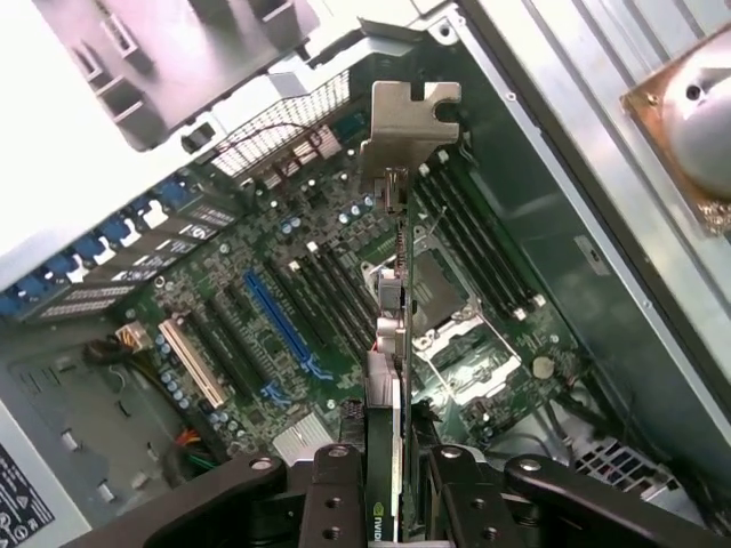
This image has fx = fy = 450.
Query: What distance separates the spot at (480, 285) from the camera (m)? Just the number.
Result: 0.392
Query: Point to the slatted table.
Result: Can't see any slatted table.
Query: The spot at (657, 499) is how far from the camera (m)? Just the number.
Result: 0.320
